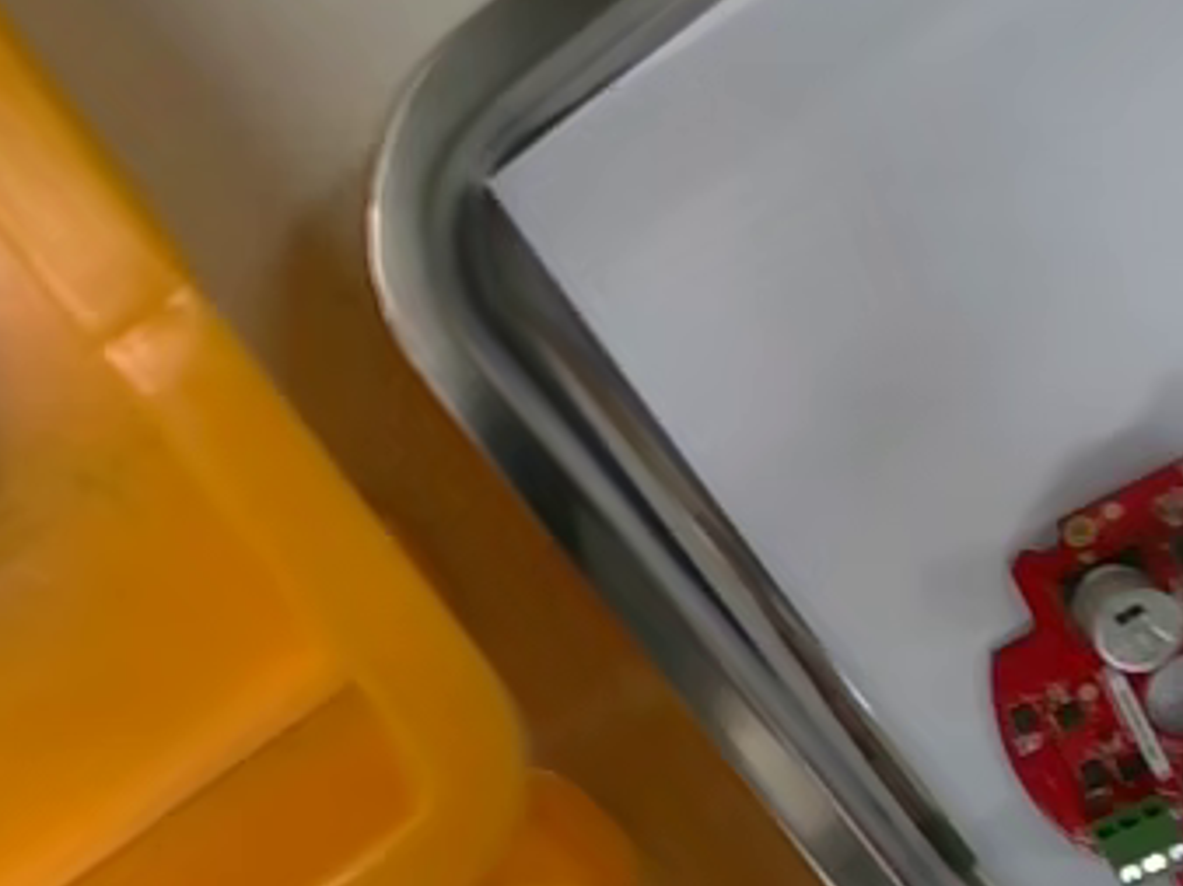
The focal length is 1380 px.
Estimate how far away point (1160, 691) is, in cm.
27.1
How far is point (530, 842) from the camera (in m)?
0.214
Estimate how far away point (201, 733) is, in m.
0.261
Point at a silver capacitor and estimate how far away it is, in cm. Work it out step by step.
Pixel: (1132, 625)
Edges: (1086, 576), (1168, 657)
Apparent span = √((1168 − 1086)² + (657 − 576)²) = 115 px
Physical span ≈ 2.0 cm
Depth = focal length × physical span / apparent span = 1380 × 2.0 / 115 = 24.0 cm
